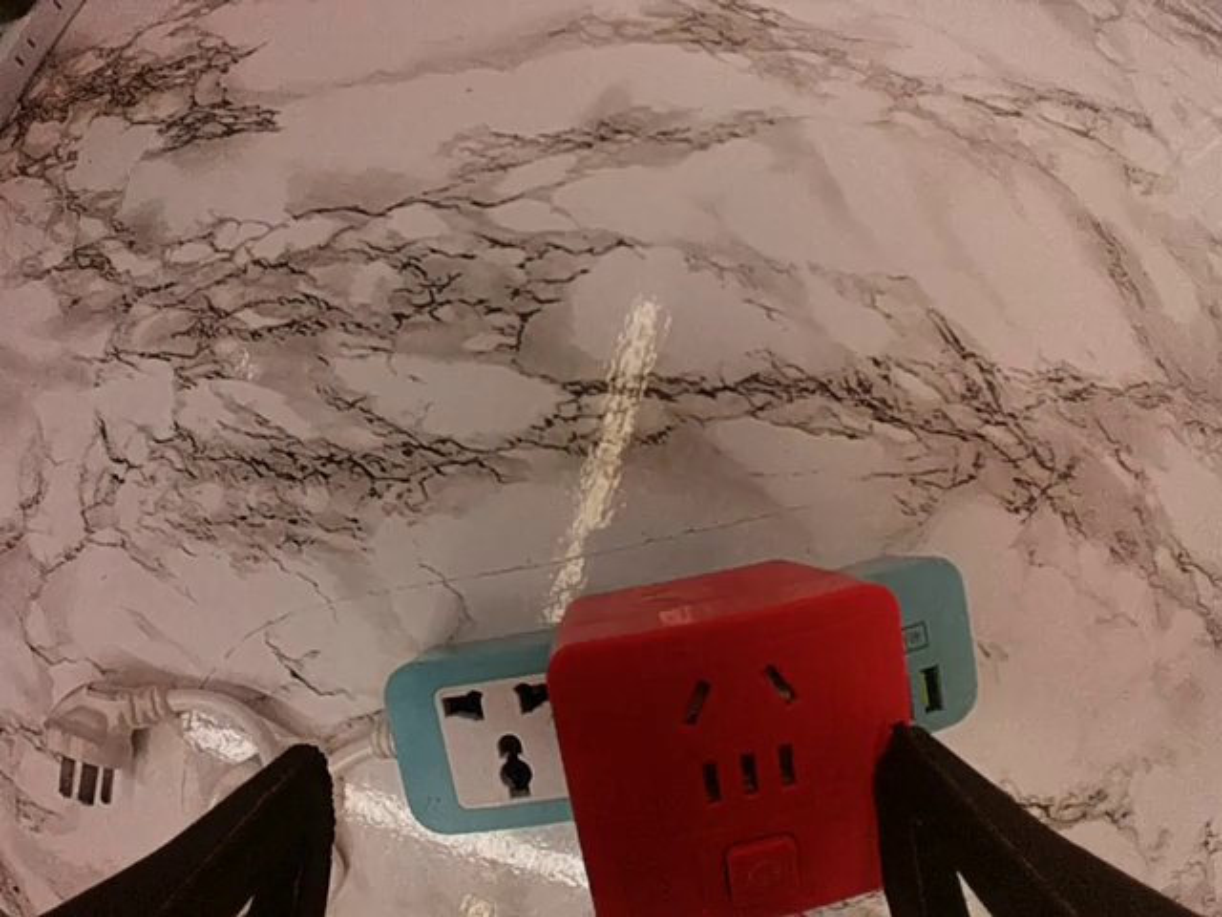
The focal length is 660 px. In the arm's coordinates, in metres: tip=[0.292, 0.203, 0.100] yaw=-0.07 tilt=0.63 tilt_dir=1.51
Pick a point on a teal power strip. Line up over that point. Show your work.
Teal power strip: pixel (464, 698)
Spot straight below the gripper: (602, 784)
Error right in the picture ≈ -0.035 m
Error up in the picture ≈ 0.002 m
Picture right, in the arm's axes = (cos(yaw), sin(yaw)) = (cos(-0.07), sin(-0.07)) = (0.998, -0.070)
Picture up, in the arm's axes = (-sin(yaw), cos(yaw)) = (0.070, 0.998)
Move = error right × picture right + error up × picture up = -0.035 × (0.998, -0.070) + 0.002 × (0.070, 0.998) = (-0.035, 0.004) m
Goal = tip + move = (0.292, 0.203) + (-0.035, 0.004) = (0.257, 0.207) m
Length of the move = √((-0.035)² + 0.004²) = 0.035 m
Already lined up (within 0.02 m)? 0.035 ≥ 0.02, so no
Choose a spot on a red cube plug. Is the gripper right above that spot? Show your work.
Red cube plug: pixel (728, 705)
Spot straight below the gripper: (602, 784)
Error right in the picture ≈ 0.019 m
Error up in the picture ≈ 0.012 m
Picture right, in the arm's axes = (cos(yaw), sin(yaw)) = (cos(-0.07), sin(-0.07)) = (0.998, -0.070)
Picture up, in the arm's axes = (-sin(yaw), cos(yaw)) = (0.070, 0.998)
Move = error right × picture right + error up × picture up = 0.019 × (0.998, -0.070) + 0.012 × (0.070, 0.998) = (0.020, 0.011) m
Goal = tip + move = (0.292, 0.203) + (0.020, 0.011) = (0.312, 0.214) m
Length of the move = √(0.020² + 0.011²) = 0.023 m
Lined up (within 0.02 m)? 0.023 ≥ 0.02, so no
